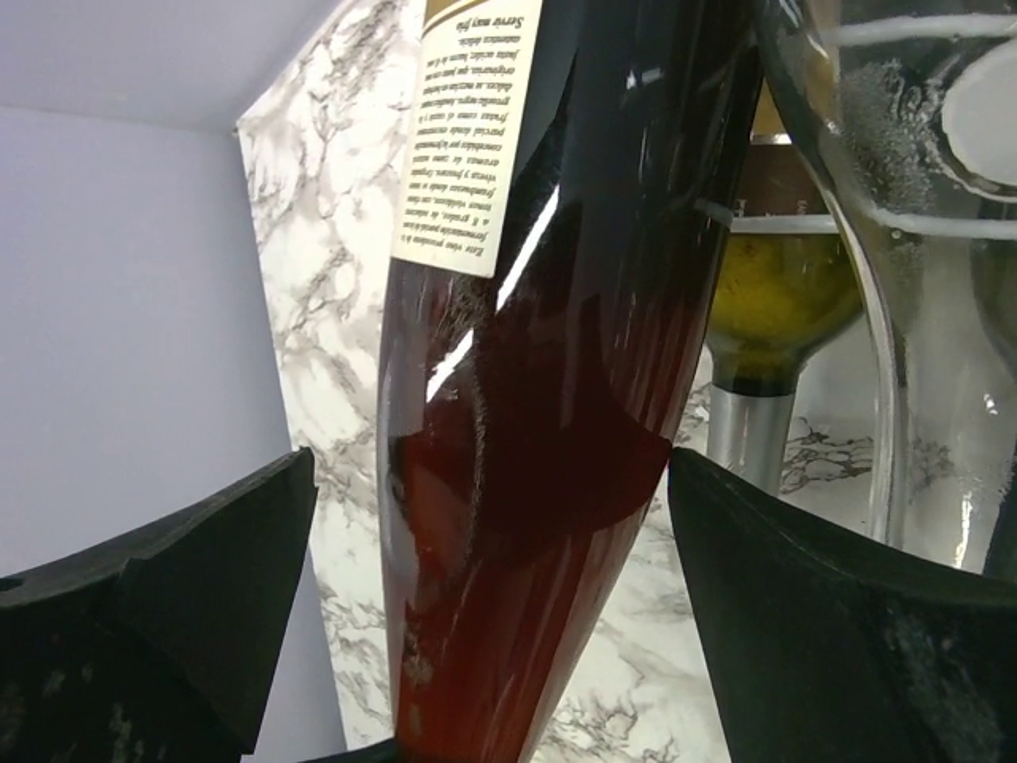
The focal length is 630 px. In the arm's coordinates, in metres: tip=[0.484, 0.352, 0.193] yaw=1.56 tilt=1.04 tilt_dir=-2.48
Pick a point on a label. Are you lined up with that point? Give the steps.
Label: pixel (469, 127)
Where the gripper would land if it went straight down: (489, 467)
Error right in the image: about 0.019 m, ignoring height (the point only appears left of the landing spot because of the viewpoint)
Error up in the image: about 0.070 m
Image right, in the arm's axes = (cos(yaw), sin(yaw)) = (cos(1.56), sin(1.56)) = (0.011, 1.000)
Image up, in the arm's axes = (-sin(yaw), cos(yaw)) = (-1.000, 0.011)
Move = error right * image right + error up * image up = 0.019 * (0.011, 1.000) + 0.070 * (-1.000, 0.011) = (-0.070, 0.020) m
Target = tip + move = (0.484, 0.352) + (-0.070, 0.020) = (0.414, 0.372) m
Distance to move = sqrt((-0.070)^2 + 0.020^2) = 0.073 m
Lined up (within 0.02 m)? 0.073 >= 0.02, so no
